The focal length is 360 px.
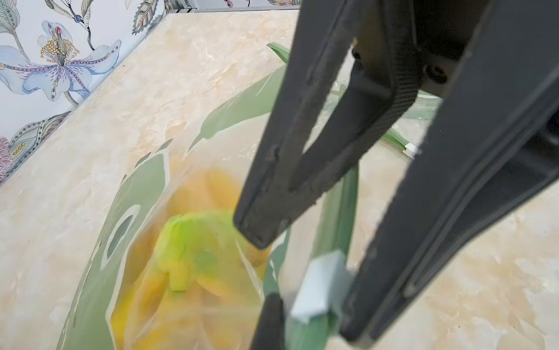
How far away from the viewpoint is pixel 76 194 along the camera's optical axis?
0.455m

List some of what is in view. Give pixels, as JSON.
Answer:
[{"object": "zip-top bag", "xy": [167, 332]}]

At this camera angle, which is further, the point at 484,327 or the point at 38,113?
the point at 38,113

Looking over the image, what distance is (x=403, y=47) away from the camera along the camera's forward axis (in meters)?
0.099

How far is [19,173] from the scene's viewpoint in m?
0.510

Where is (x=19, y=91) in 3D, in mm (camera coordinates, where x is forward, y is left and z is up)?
(532, 383, 118)

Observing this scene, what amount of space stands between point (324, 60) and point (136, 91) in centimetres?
54.6

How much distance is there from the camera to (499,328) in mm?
269

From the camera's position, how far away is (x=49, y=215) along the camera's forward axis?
445 millimetres

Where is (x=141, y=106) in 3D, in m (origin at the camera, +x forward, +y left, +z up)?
(0.533, 0.204, 0.098)

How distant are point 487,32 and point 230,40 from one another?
572mm

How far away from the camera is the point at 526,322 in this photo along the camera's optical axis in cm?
26.7

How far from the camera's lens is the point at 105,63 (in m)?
0.646

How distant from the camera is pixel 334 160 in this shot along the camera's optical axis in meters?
0.104

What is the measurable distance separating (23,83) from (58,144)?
0.107 m

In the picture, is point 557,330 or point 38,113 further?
point 38,113

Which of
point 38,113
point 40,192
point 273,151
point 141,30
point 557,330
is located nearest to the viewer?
point 273,151
